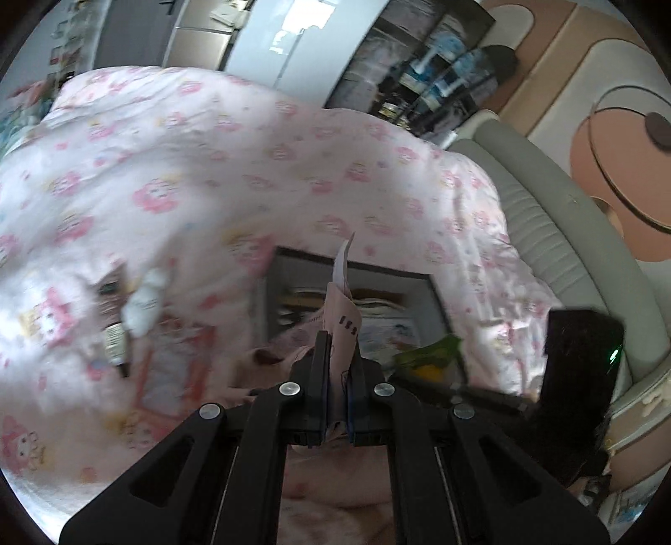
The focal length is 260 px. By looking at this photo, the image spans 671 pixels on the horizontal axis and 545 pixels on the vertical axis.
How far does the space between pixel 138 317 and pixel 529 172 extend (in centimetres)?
139.0

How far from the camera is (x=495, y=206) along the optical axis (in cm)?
85.9

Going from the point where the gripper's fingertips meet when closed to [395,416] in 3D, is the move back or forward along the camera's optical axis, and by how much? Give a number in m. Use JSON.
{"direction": "back", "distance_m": 0.066}

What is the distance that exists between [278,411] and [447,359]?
1.174 ft

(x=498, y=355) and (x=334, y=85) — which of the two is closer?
(x=498, y=355)

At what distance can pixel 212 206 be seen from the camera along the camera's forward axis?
40.2cm

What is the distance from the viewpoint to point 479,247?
737mm

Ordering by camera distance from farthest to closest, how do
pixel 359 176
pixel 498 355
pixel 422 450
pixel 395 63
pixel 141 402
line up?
pixel 395 63 > pixel 359 176 > pixel 498 355 > pixel 141 402 > pixel 422 450

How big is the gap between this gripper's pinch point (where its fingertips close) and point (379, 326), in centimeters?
29.6

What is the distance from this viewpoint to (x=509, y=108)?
1.02 metres

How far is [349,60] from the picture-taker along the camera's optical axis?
1293 mm

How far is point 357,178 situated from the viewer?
0.73m

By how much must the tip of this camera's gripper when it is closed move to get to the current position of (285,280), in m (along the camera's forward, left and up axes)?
(0.230, 0.069, 0.025)

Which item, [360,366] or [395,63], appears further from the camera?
[395,63]

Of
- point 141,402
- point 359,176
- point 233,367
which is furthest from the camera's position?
point 359,176

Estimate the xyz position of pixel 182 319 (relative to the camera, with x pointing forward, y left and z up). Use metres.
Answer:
(0.291, 0.198, -0.060)

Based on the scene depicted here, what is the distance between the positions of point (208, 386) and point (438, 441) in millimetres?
281

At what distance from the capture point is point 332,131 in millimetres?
734

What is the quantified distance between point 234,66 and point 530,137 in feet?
6.13

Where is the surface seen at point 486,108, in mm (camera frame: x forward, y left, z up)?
(1080, -893, 966)

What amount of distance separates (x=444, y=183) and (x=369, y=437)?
0.92 m

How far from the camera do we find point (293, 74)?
134.2cm

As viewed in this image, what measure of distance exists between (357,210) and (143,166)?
518mm

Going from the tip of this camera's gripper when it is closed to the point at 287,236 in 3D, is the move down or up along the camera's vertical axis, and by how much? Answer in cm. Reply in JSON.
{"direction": "up", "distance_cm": 10.2}

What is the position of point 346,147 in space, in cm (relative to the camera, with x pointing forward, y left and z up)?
(74.0, -3.7, 39.5)

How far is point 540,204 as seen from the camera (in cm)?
81.3

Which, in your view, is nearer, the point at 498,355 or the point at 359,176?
the point at 498,355
